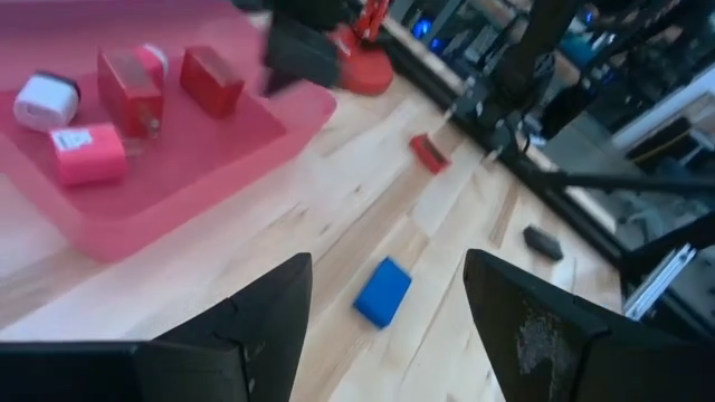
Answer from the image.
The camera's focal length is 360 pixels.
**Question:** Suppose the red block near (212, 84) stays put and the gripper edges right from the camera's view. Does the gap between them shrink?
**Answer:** no

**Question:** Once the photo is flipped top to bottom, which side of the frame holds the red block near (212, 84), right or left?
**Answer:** left

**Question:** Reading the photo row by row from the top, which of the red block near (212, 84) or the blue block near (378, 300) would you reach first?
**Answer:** the red block

